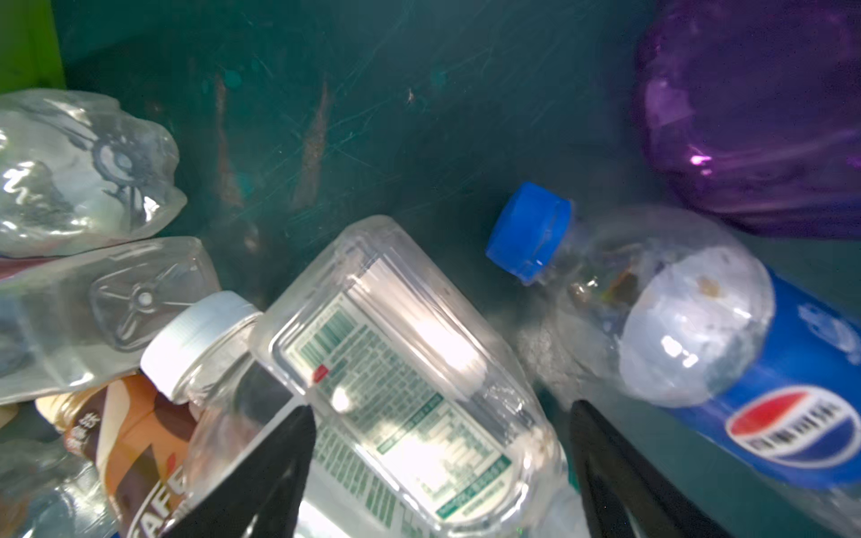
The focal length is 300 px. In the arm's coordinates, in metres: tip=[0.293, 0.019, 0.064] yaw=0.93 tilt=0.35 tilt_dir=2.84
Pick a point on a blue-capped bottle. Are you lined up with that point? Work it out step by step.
Blue-capped bottle: pixel (674, 318)
Going straight down, the gripper lands at: (429, 418)
Error right in the image ~ 0.068 m
Error up in the image ~ 0.033 m
Image right, in the arm's axes = (cos(yaw), sin(yaw)) = (cos(0.93), sin(0.93)) = (0.598, 0.802)
Image up, in the arm's axes = (-sin(yaw), cos(yaw)) = (-0.802, 0.598)
Move = error right * image right + error up * image up = 0.068 * (0.598, 0.802) + 0.033 * (-0.802, 0.598) = (0.014, 0.074) m
Goal = tip + move = (0.293, 0.019) + (0.014, 0.074) = (0.307, 0.093) m
Length of the move = sqrt(0.014**2 + 0.074**2) = 0.075 m
Lined up (within 0.02 m)? 0.075 >= 0.02, so no
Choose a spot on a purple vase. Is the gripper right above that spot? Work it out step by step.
Purple vase: pixel (745, 146)
Going straight down, the gripper lands at: (429, 418)
Error right in the image ~ 0.092 m
Error up in the image ~ 0.077 m
Image right, in the arm's axes = (cos(yaw), sin(yaw)) = (cos(0.93), sin(0.93)) = (0.598, 0.802)
Image up, in the arm's axes = (-sin(yaw), cos(yaw)) = (-0.802, 0.598)
Move = error right * image right + error up * image up = 0.092 * (0.598, 0.802) + 0.077 * (-0.802, 0.598) = (-0.007, 0.120) m
Goal = tip + move = (0.293, 0.019) + (-0.007, 0.120) = (0.286, 0.139) m
Length of the move = sqrt((-0.007)**2 + 0.120**2) = 0.120 m
Lined up (within 0.02 m)? 0.120 >= 0.02, so no
